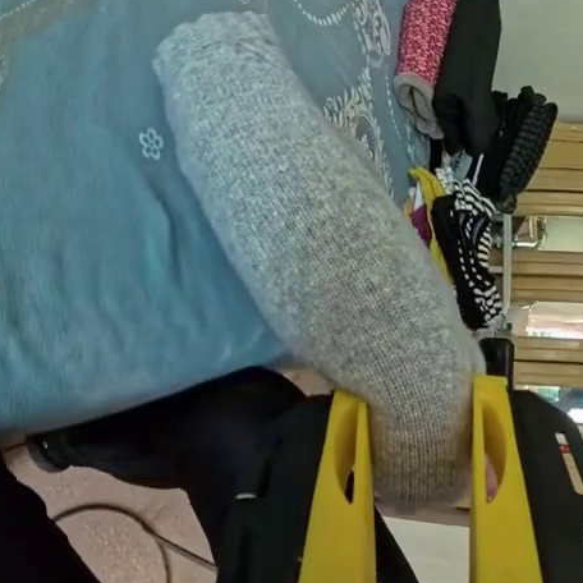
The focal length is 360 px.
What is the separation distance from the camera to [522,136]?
1.012m

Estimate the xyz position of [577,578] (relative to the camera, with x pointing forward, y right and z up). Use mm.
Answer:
(36, 50, -52)

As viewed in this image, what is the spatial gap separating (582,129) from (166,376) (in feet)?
6.395

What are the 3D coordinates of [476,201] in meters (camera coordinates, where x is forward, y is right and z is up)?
(0.785, 0.418, 0.237)

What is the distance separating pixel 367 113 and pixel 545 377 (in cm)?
144.7

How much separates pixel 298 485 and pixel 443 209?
83.3 cm

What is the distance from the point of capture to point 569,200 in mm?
1315

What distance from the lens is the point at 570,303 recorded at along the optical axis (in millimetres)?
1315

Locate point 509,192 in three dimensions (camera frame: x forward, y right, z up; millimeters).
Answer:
(1070, 698, 380)

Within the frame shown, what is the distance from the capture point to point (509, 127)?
3.427ft

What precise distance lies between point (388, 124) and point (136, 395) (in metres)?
0.746

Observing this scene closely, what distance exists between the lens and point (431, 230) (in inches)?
33.05

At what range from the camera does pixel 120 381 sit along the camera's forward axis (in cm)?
24.6

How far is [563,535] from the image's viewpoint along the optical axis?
4.6 cm

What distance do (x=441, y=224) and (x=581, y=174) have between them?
113.8 centimetres

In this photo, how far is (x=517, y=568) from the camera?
43 millimetres

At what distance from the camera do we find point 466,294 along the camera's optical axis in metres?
0.770

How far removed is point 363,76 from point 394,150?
0.212m

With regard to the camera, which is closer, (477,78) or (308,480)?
(308,480)
